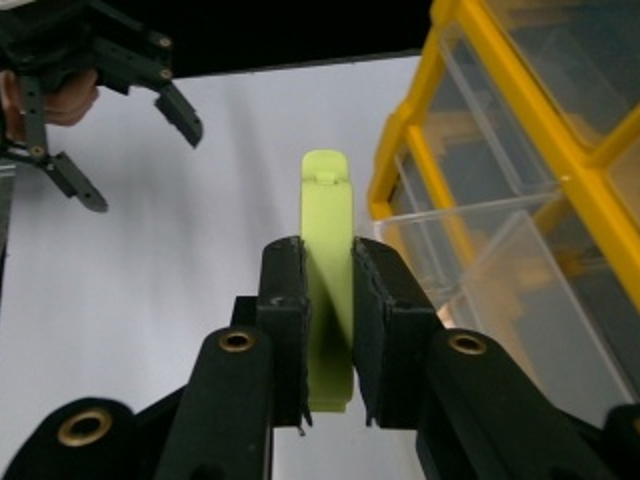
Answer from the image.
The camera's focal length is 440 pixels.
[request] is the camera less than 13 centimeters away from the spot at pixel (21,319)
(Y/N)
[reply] N.
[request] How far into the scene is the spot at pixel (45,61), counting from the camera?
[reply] 23.7 centimeters.
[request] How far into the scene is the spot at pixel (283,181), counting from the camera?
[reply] 43.0 centimeters.
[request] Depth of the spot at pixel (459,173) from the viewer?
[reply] 28.0 centimeters.
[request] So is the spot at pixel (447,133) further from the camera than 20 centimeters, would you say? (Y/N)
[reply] Y.
